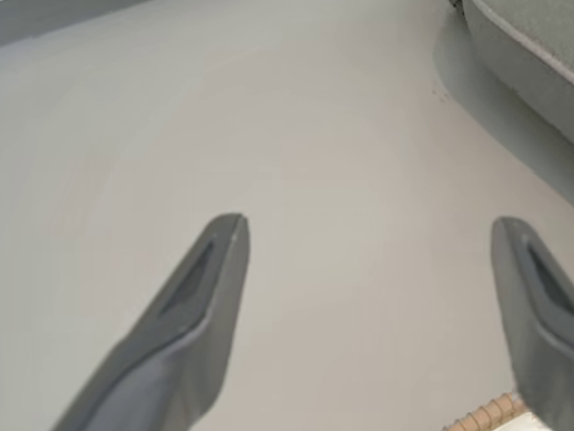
**Camera distance of the spot at (291, 11)?**
708 millimeters

**Compute the depth difference, the spot at (372, 19) minus the spot at (453, 216).**
170 millimeters

**Give me the depth of the spot at (53, 151).**
567 millimeters

